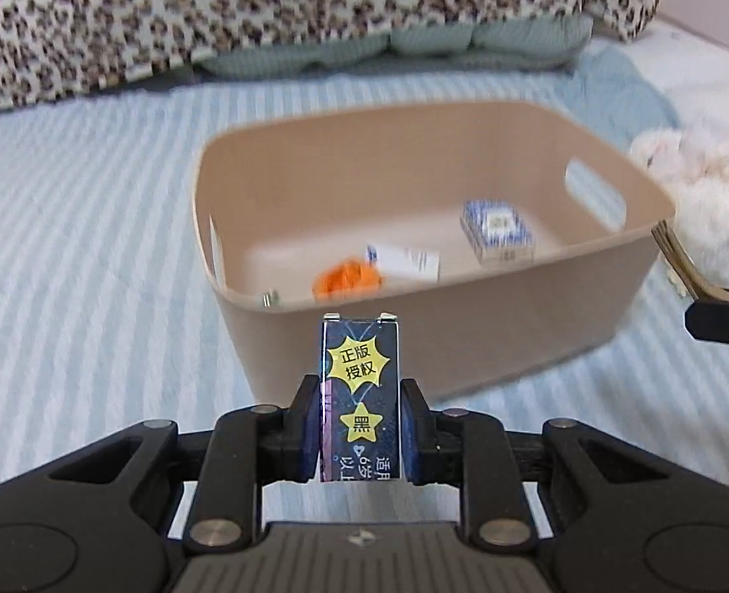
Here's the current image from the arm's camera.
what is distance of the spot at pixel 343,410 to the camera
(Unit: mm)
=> 131mm
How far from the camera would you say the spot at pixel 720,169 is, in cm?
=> 36.9cm
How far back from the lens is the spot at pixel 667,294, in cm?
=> 37.6cm
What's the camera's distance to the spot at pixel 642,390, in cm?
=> 31.2cm
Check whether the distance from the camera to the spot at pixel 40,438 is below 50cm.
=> yes
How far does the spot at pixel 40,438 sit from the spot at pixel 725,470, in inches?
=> 18.1in
